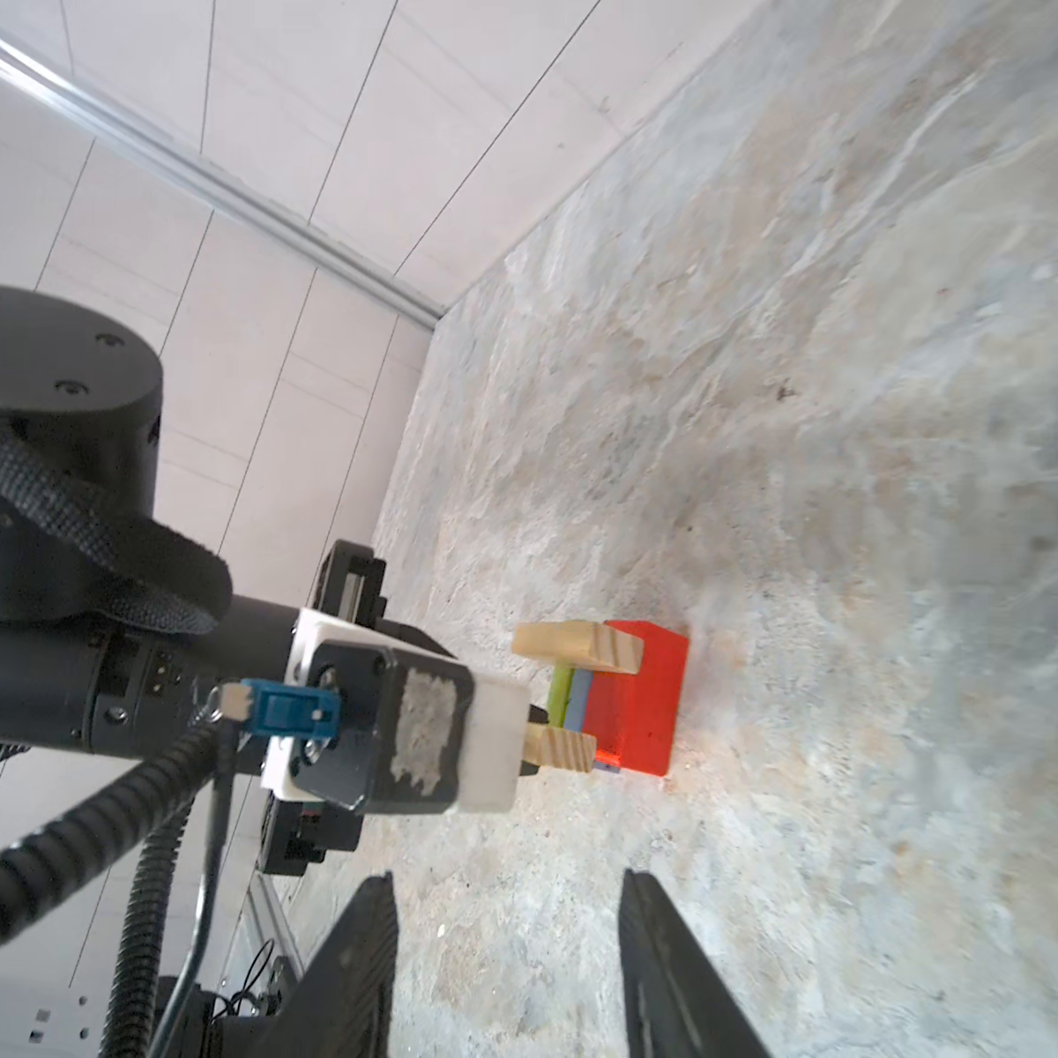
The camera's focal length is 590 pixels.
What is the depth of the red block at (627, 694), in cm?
26.1
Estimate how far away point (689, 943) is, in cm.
7.5
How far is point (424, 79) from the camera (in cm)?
54.1
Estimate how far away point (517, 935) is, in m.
0.315
